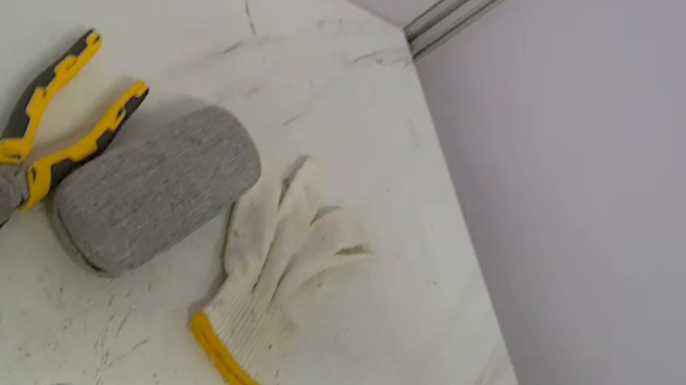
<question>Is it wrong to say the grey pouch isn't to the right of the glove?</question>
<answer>No</answer>
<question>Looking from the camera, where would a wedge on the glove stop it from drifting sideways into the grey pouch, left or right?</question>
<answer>Left</answer>
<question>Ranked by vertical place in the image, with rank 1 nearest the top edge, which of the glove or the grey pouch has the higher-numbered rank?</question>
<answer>The glove</answer>
